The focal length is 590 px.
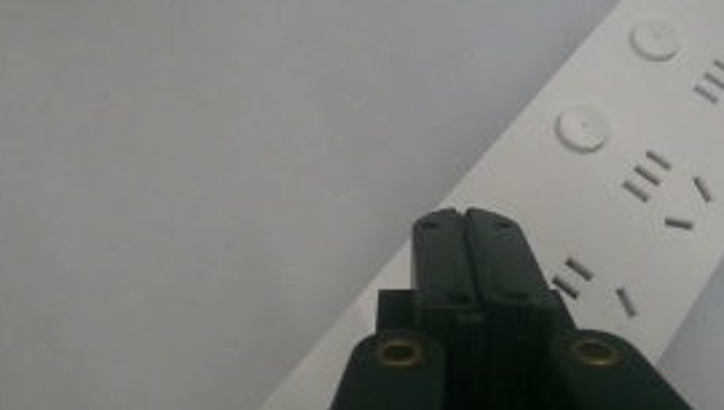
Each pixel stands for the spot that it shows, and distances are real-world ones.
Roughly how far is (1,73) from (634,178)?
21.0 centimetres

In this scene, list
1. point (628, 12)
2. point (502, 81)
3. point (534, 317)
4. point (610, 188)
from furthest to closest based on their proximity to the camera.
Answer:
point (502, 81) → point (628, 12) → point (610, 188) → point (534, 317)

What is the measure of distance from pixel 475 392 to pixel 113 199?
5.95 inches

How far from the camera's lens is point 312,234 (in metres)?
0.19

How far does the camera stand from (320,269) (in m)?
0.18

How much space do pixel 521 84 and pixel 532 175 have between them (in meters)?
0.06

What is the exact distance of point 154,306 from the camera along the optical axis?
176 millimetres

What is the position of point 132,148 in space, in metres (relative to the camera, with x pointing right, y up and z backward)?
(-0.075, 0.018, -0.198)

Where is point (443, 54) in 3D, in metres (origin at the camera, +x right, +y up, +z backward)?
(0.031, 0.056, -0.216)

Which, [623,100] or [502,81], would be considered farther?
[502,81]

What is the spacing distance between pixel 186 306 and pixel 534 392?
0.417 feet

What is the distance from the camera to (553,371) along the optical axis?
6.6 centimetres

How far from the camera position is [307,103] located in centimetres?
20.6

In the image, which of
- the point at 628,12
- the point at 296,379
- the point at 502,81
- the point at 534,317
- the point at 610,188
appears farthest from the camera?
the point at 502,81

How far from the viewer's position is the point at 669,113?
0.17 m

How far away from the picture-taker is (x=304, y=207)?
0.19m

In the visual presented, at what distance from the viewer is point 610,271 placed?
5.85 inches

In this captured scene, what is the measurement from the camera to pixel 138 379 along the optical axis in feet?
0.55

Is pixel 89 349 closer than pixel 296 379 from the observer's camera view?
No

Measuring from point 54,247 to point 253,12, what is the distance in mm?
108

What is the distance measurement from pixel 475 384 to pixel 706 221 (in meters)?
0.12

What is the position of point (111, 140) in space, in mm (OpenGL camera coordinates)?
(-83, 21, -199)

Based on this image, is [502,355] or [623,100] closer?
[502,355]
